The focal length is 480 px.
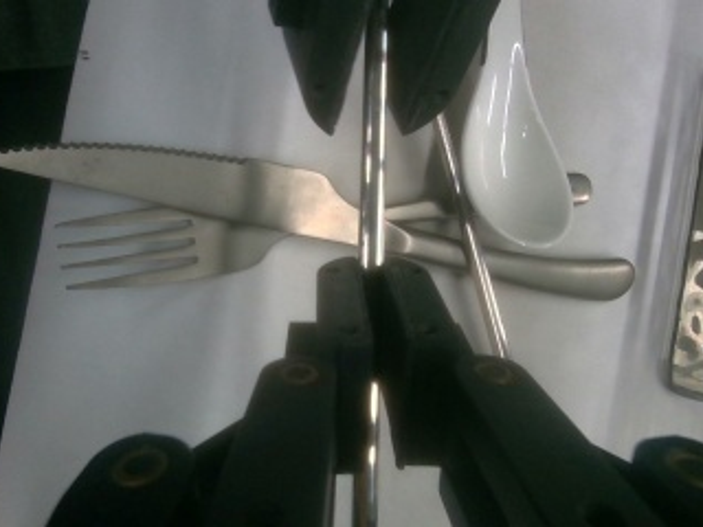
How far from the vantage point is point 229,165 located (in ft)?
0.463

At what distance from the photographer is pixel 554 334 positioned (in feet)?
0.648

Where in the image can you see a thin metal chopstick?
[372, 141]

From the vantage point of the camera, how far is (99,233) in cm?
13.9

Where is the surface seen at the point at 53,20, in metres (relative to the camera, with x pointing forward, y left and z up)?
(0.173, 0.112, 0.092)

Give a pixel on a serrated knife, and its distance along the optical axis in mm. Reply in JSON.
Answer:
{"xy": [170, 183], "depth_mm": 137}

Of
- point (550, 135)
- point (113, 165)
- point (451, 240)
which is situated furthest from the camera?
point (550, 135)

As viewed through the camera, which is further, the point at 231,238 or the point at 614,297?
the point at 614,297

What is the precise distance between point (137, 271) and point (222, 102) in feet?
0.198

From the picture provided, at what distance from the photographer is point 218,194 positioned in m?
0.142

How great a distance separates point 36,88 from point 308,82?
0.144 meters

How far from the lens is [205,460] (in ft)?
0.198

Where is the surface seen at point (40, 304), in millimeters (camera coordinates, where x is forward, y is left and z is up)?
(135, 92, -12)

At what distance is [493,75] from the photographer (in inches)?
6.97

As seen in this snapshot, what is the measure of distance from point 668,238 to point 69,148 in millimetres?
236

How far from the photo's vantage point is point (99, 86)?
139mm

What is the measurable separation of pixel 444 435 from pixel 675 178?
7.97 inches

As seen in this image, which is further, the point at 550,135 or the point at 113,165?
the point at 550,135

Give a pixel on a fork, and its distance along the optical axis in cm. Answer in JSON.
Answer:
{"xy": [148, 249], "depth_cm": 14.3}

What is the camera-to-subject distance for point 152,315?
146mm
